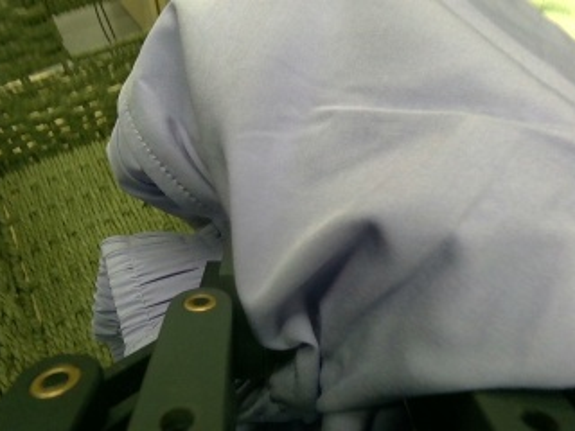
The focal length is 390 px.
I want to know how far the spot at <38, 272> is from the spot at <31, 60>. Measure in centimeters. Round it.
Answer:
13
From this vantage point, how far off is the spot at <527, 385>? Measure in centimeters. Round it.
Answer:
6
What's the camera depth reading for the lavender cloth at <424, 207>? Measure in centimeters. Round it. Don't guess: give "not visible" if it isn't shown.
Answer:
6
